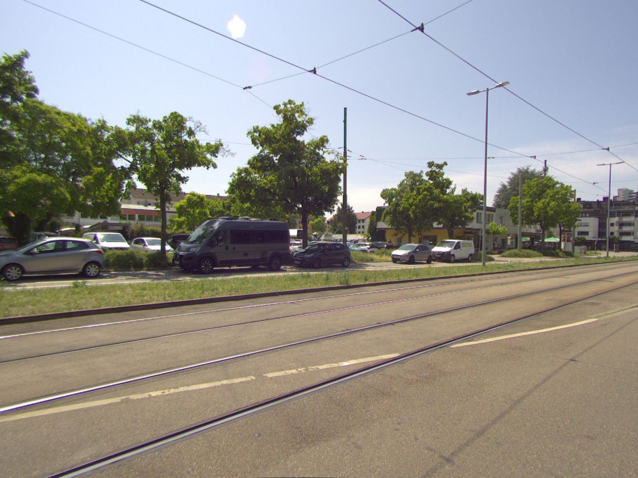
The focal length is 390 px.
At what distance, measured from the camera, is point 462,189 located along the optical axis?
43049mm

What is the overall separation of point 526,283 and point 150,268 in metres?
15.7

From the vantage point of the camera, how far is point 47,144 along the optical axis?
1308 inches

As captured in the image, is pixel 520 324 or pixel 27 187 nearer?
pixel 520 324

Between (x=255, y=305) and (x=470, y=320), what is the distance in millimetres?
4495

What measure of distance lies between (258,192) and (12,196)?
19735 millimetres

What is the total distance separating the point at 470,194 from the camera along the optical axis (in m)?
41.7

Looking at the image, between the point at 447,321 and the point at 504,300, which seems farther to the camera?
the point at 504,300

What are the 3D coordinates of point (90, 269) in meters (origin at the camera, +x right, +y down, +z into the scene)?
(-8.83, 1.13, 14.76)

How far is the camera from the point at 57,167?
41244 millimetres

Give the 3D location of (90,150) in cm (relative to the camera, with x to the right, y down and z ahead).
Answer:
(-2221, -825, 3721)

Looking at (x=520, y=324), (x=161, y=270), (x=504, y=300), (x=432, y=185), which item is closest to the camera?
(x=520, y=324)

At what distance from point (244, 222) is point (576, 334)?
1504 centimetres

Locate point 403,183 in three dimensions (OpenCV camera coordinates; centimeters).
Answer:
(979, -630, 4645)

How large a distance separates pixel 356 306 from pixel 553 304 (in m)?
5.42

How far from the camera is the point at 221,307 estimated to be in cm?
830

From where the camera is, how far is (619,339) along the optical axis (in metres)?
6.61

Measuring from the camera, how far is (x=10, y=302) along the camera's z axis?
6.97m

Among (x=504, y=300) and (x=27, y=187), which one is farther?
(x=27, y=187)

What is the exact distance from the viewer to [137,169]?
1860 centimetres

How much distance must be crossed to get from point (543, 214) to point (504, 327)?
56.4m

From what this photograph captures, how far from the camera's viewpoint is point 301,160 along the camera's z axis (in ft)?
93.2

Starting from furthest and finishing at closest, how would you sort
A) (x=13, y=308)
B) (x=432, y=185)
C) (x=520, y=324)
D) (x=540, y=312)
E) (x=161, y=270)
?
1. (x=432, y=185)
2. (x=161, y=270)
3. (x=540, y=312)
4. (x=520, y=324)
5. (x=13, y=308)
